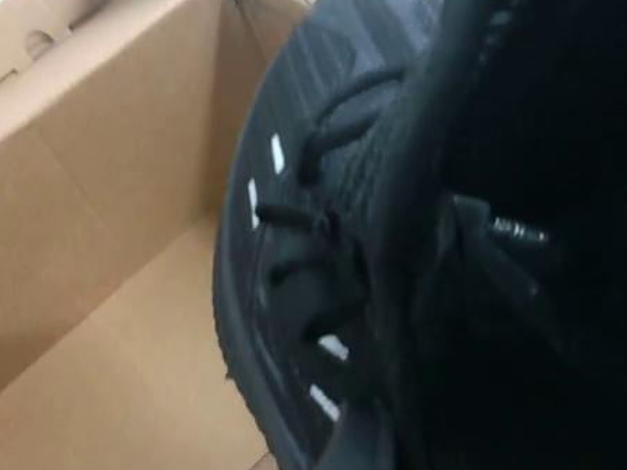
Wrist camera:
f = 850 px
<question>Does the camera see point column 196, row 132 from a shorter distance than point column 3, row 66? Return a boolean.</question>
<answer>true</answer>
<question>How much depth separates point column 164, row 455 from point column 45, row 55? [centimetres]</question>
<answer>16.5</answer>
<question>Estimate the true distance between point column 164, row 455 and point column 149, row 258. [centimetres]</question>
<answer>12.3</answer>
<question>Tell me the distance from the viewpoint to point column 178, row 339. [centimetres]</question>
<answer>46.1</answer>
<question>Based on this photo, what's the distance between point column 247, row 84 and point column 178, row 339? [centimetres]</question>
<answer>14.7</answer>
